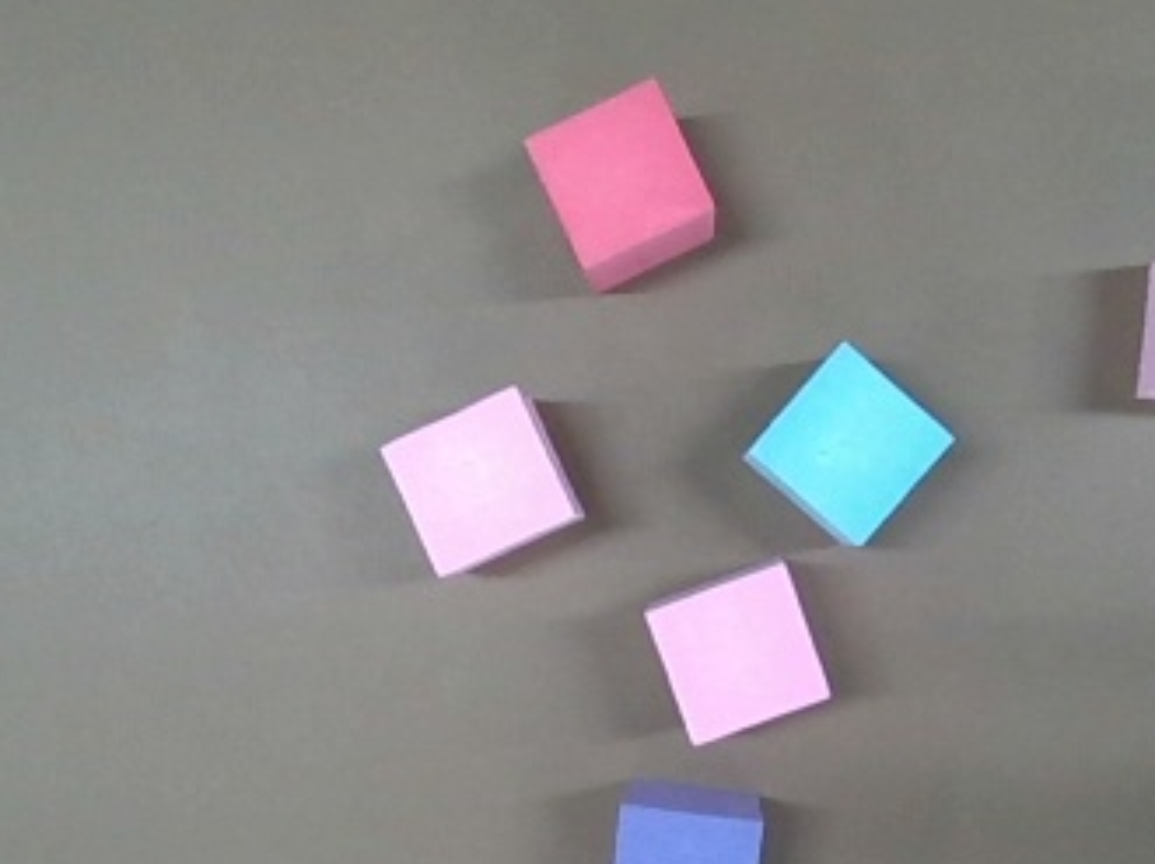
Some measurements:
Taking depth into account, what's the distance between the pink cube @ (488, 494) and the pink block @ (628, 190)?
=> 13.7 cm
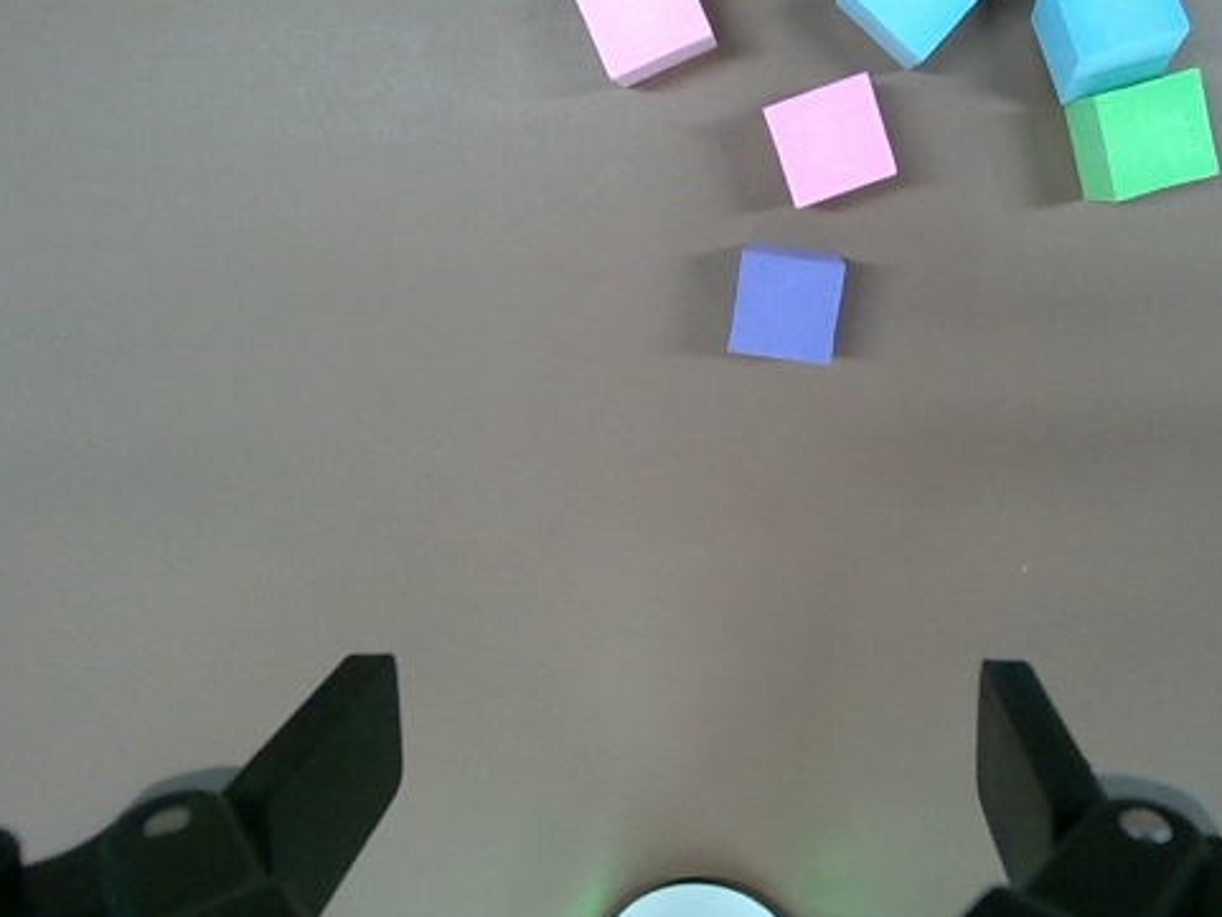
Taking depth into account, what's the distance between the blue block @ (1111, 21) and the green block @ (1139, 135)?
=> 6.5 cm
